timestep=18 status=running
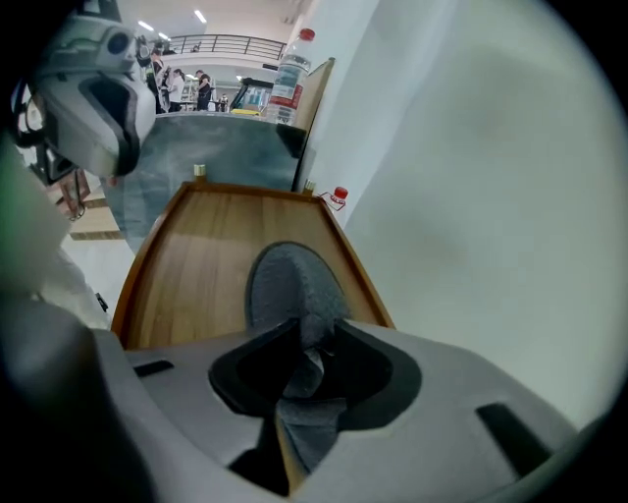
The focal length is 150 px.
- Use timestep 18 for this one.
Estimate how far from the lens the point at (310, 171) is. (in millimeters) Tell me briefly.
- Looks like 331 millimeters.
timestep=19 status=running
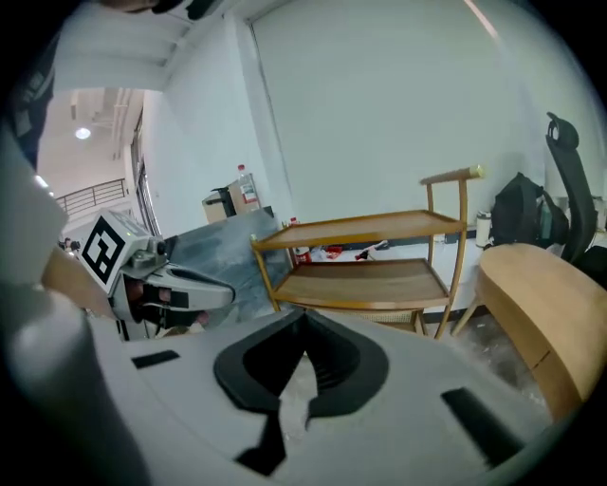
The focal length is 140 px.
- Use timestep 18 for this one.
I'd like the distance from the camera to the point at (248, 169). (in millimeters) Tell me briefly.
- 281 millimeters.
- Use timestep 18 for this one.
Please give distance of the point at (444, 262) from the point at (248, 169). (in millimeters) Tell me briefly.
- Approximately 439 millimeters.
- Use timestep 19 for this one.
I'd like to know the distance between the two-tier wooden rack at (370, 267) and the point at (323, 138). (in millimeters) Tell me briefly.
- My estimate is 713 millimeters.
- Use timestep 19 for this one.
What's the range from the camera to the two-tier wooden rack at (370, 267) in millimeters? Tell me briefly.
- It's 620 millimeters away.
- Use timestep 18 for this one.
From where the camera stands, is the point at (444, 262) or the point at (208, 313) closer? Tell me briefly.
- Pretty sure it's the point at (208, 313).
